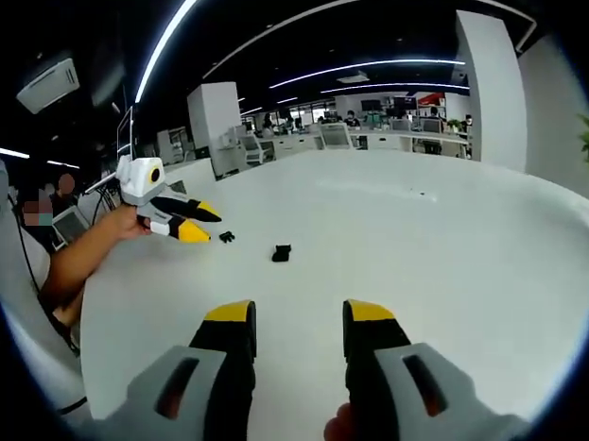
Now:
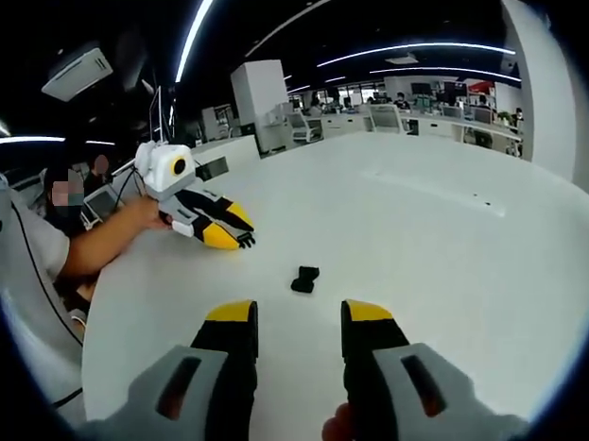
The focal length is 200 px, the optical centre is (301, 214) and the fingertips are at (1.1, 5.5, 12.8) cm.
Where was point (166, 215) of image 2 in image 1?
[144, 218]
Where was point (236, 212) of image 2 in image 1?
[206, 208]
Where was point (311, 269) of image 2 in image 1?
[285, 247]
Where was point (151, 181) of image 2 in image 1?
[131, 189]
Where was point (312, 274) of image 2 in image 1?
[286, 250]
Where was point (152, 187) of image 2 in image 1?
[133, 194]
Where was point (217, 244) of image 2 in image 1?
[192, 239]
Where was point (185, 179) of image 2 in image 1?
[159, 187]
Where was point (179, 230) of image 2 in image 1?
[156, 231]
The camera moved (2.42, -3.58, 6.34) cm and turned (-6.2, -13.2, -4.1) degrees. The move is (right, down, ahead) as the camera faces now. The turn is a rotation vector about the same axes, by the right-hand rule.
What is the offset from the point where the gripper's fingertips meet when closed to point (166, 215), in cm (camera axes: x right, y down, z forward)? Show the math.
Same point in image 1: (144, 218)
Lens distortion: too large to triangulate
Depth: about 25.0 cm
Right of the camera: about -20.2 cm
Down from the camera: about 0.1 cm
From the fingertips = (right, down, depth) - fingertips = (-20.2, 0.1, 25.0) - (1.1, 5.5, 12.8) = (-21.3, -5.4, 12.2) cm
If I closed now, would that point be between the fingertips? no
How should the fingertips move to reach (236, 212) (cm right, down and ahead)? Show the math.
Same point in image 1: (206, 208)
Lens distortion: too large to triangulate
Depth: about 27.4 cm
Right of the camera: about -9.2 cm
Down from the camera: about -0.4 cm
From the fingertips = (right, down, depth) - fingertips = (-9.2, -0.4, 27.4) - (1.1, 5.5, 12.8) = (-10.3, -5.9, 14.6) cm
If I closed now, would that point be between the fingertips? no
